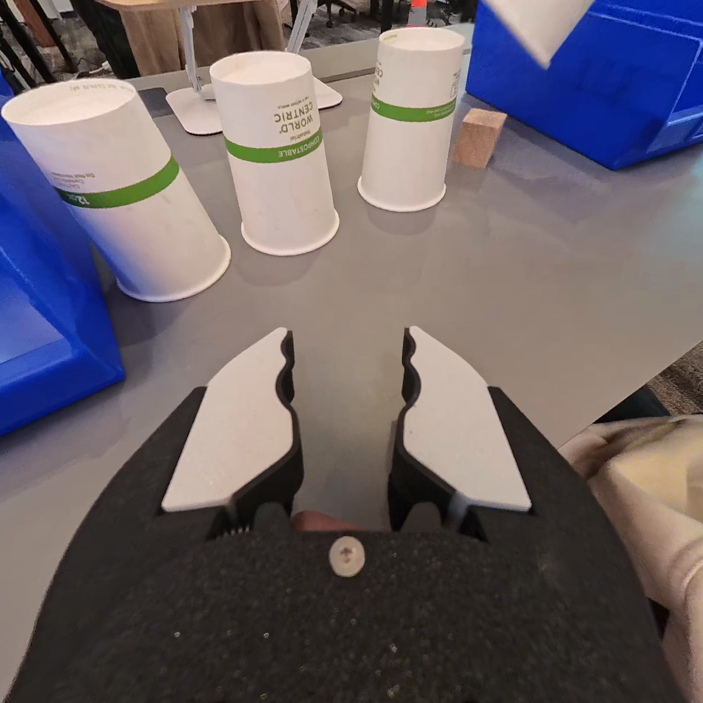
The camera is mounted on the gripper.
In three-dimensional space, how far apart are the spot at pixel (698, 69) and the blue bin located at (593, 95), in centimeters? Straight line: 19.6 centimeters.
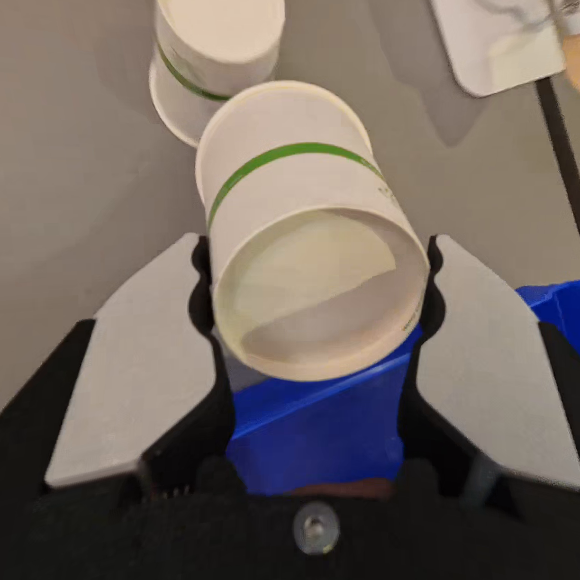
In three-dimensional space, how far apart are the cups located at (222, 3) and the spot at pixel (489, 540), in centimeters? Straight line: 22.8 centimeters.
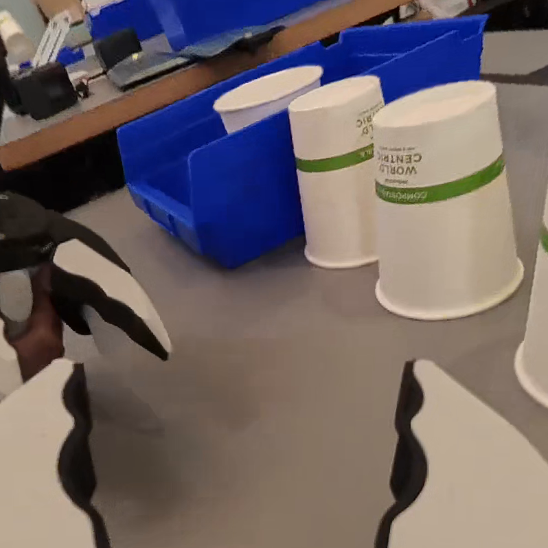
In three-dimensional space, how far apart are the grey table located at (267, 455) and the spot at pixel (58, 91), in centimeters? Straight line: 79.3 centimeters.
